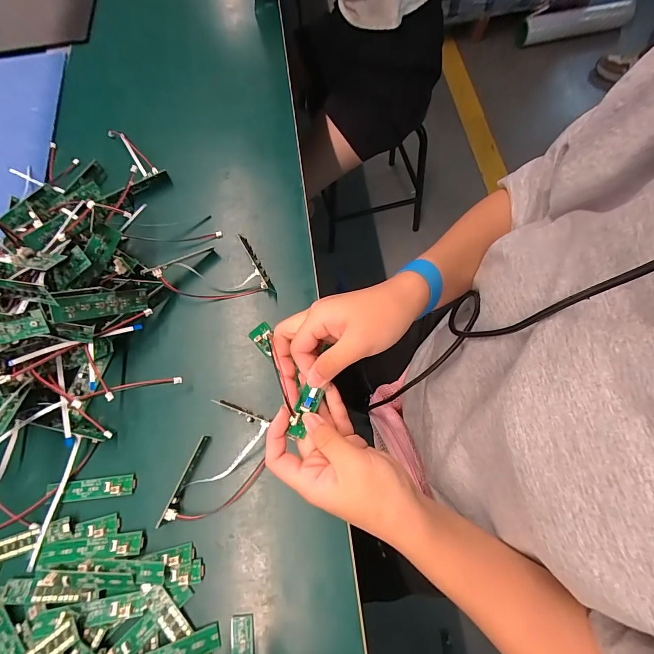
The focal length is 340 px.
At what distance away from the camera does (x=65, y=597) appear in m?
0.295

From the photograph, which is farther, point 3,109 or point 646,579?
point 3,109

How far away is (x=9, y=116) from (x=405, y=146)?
32.07 inches

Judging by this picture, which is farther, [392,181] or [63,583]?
[392,181]

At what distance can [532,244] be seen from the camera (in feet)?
0.836

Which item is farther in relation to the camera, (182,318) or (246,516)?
(182,318)

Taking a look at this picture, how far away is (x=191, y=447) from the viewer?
1.127ft

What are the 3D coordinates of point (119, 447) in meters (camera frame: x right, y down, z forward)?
(-0.206, 0.120, 0.342)

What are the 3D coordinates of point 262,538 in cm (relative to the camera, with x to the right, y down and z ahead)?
(-5.9, 19.1, 31.1)

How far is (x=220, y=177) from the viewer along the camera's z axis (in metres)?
0.451

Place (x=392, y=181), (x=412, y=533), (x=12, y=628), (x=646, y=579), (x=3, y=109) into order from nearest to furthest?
(x=646, y=579), (x=412, y=533), (x=12, y=628), (x=3, y=109), (x=392, y=181)

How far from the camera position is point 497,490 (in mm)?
255

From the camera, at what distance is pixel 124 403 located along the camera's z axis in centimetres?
35.6

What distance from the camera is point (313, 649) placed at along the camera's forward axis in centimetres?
28.2

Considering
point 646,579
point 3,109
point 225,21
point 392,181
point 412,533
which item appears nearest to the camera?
point 646,579

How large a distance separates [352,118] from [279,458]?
2.544 ft

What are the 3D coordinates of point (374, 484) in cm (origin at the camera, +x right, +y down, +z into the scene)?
(3.2, 10.8, 23.5)

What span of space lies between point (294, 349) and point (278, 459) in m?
0.083

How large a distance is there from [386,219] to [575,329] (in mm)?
1050

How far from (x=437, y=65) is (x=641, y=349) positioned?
2.558 feet

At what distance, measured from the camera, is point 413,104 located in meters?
0.771

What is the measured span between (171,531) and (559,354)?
1.141 feet

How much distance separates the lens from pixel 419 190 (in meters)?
1.121
